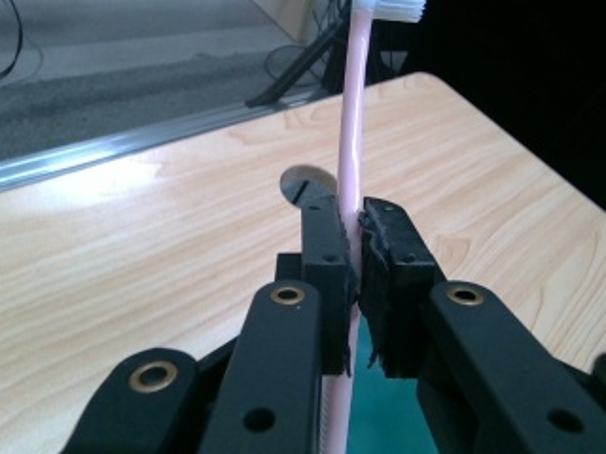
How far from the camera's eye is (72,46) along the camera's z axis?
1.364 m

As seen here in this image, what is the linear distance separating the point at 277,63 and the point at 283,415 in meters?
1.703

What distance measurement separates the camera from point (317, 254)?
0.261 ft

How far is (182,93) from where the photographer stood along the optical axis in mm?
1363

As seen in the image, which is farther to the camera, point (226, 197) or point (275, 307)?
point (226, 197)

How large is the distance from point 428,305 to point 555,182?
1.352 feet

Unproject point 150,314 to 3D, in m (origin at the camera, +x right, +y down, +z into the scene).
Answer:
(-0.084, 0.049, 0.229)

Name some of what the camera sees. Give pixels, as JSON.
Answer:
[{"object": "toothbrush", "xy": [347, 150]}]

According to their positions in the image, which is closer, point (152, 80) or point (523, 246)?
point (523, 246)

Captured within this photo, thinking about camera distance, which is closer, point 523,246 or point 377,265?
point 377,265

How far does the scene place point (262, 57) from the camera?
1.617m

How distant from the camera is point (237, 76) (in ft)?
4.910

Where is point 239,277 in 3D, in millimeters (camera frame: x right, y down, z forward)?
(-39, 31, 257)

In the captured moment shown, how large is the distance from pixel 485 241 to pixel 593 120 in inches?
32.12

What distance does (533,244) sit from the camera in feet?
1.120

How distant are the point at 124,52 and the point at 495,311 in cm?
161.6

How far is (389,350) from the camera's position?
0.267ft

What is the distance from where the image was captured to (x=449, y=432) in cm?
6.7
